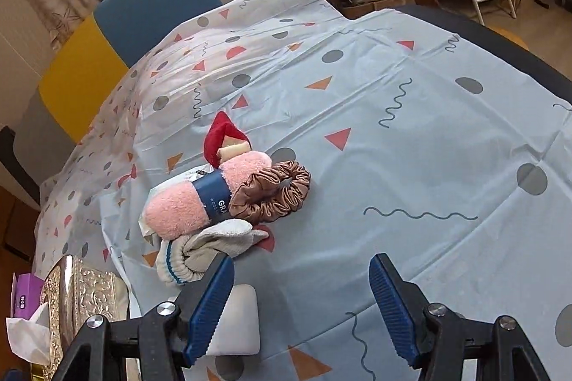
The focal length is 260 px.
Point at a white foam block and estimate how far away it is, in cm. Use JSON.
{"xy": [239, 319], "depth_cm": 17.8}
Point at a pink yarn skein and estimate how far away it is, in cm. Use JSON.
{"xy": [188, 207], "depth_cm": 20.5}
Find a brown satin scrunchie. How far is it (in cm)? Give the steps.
Pixel: (273, 196)
Endpoints: (229, 211), (310, 176)
Span in pixels = sqrt((310 - 229)**2 + (211 - 176)**2) = 88 px
Physical span ~ 7.7 cm
Distance from the camera = focal length * physical span / span in pixels = 260 * 7.7 / 88 = 22.8 cm
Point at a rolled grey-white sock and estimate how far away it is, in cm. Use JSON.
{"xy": [201, 251], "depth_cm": 19.9}
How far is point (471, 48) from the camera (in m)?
0.24
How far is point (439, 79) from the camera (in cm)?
23.6
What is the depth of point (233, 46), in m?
0.42
